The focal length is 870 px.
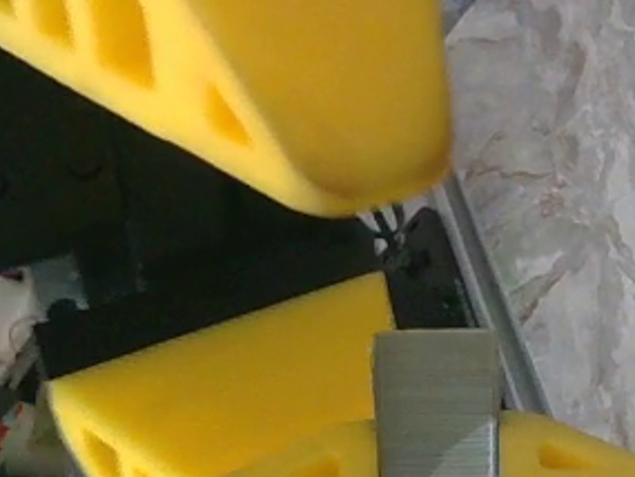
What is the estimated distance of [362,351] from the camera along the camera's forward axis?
14.2 cm

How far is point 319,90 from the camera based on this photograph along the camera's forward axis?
74 mm

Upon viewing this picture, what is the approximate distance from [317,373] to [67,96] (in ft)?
0.192

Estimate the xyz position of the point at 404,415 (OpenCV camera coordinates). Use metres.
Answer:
(0.009, 0.018, 0.089)

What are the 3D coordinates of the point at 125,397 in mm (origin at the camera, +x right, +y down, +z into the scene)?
(-28, 23, 136)

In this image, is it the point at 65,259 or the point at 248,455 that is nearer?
the point at 248,455

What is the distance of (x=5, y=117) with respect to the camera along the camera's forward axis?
140mm

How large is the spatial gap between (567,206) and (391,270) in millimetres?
147

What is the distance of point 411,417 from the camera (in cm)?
8.9

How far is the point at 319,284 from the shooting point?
0.518 ft

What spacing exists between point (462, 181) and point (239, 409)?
486mm

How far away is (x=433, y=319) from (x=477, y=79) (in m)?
0.198

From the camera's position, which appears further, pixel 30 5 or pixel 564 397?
pixel 564 397

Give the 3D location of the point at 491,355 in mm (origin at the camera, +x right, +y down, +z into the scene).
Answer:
(17, 11, 86)

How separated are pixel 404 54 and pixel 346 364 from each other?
73 mm

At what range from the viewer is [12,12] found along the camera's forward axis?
10.0cm

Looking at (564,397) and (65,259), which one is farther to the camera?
(564,397)

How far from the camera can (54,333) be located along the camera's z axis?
14.9cm

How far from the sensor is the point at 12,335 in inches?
58.92

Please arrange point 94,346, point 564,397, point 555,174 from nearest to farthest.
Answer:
point 94,346, point 564,397, point 555,174

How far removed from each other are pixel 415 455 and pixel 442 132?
0.035 meters

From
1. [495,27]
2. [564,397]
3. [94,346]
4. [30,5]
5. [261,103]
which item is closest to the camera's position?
[261,103]

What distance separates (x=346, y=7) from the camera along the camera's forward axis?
0.076 m
